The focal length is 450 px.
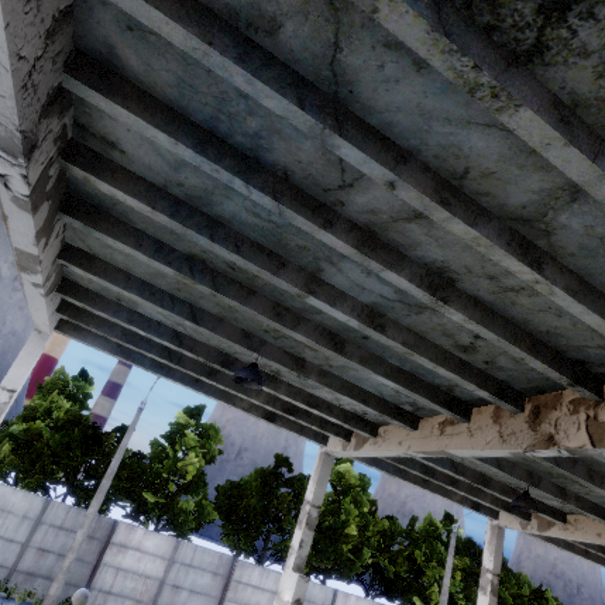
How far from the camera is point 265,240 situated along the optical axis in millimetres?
5258

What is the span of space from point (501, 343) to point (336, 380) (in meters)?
3.31

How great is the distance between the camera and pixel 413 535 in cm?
3221

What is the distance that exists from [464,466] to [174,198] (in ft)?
28.9

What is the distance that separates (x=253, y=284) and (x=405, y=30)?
4041 millimetres

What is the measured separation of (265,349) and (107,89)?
4.54m

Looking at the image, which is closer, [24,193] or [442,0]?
[442,0]

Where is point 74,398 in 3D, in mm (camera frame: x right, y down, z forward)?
(-14406, 6106, 27978)

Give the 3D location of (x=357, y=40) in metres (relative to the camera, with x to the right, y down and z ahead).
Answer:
(0.34, -1.62, 2.92)

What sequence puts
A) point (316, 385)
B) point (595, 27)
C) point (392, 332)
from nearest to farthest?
point (595, 27), point (392, 332), point (316, 385)

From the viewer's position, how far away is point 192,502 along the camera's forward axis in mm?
23911

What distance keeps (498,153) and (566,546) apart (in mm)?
15093

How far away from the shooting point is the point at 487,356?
6045 millimetres

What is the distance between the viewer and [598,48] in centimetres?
250

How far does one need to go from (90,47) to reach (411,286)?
3.56 metres

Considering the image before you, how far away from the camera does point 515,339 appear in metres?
5.19

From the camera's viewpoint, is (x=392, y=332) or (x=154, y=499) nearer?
(x=392, y=332)

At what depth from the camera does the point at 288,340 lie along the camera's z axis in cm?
728

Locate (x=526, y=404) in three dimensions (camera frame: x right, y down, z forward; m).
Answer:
(3.28, 1.50, 6.55)

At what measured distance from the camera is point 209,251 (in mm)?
5762

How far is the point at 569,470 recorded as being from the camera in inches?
316

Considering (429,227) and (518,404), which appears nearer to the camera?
(429,227)

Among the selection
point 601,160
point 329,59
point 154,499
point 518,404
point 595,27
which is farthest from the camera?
point 154,499
